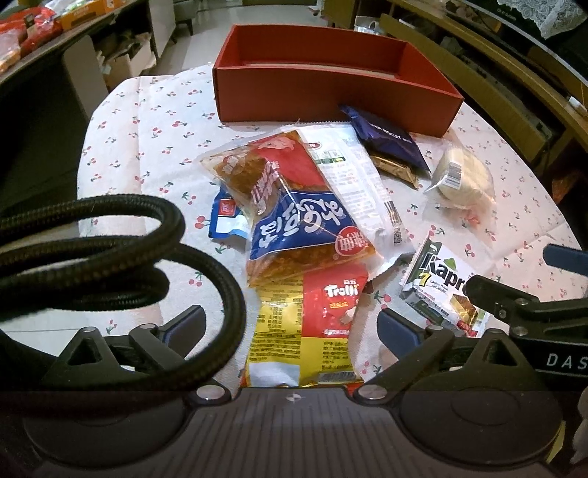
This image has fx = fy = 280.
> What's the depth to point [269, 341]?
about 145 millimetres
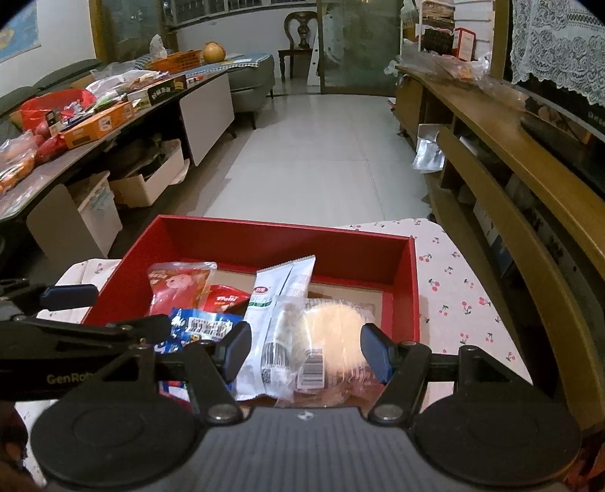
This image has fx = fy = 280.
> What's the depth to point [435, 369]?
about 82 millimetres
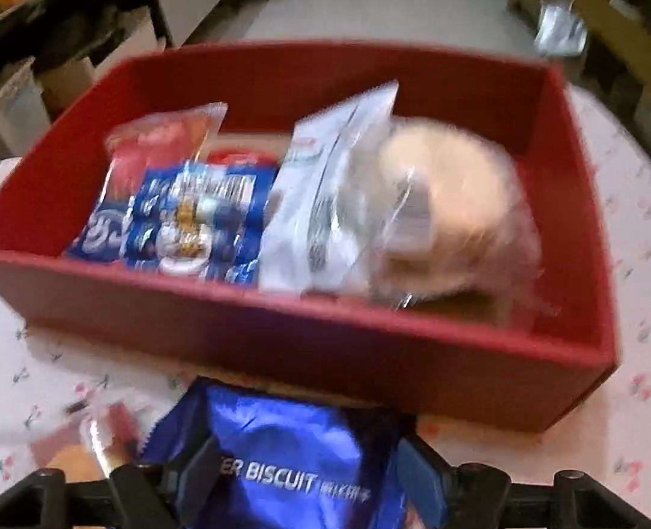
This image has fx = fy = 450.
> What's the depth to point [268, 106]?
about 285 millimetres
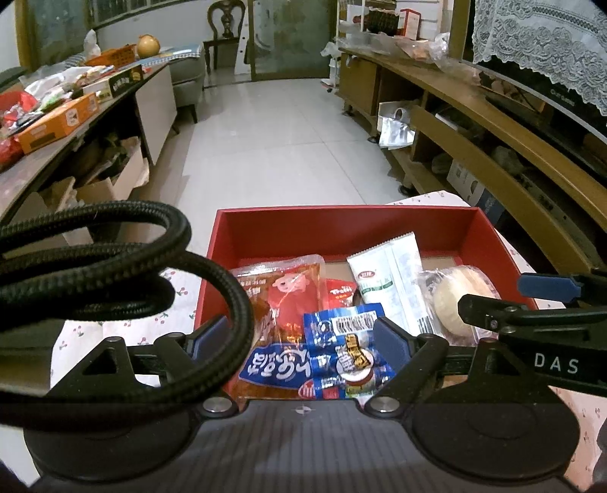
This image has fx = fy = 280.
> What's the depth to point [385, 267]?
about 266 millimetres
